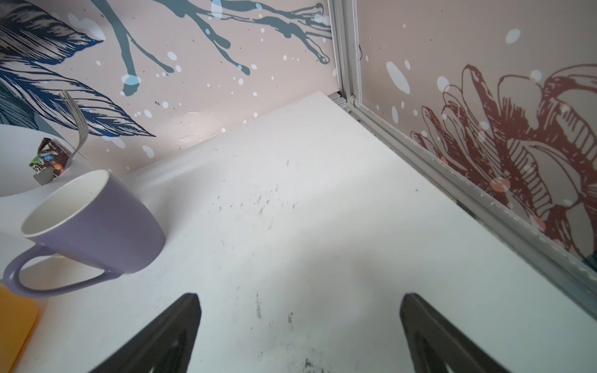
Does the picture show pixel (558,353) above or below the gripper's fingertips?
Pixel (558,353) appears below the gripper's fingertips in the picture.

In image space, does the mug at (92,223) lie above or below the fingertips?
The mug at (92,223) appears above the fingertips in the frame.

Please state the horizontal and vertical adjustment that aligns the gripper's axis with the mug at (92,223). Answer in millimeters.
You'd move 202 mm to the left and 34 mm down.

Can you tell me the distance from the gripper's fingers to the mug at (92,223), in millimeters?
I'd put it at 229 mm.

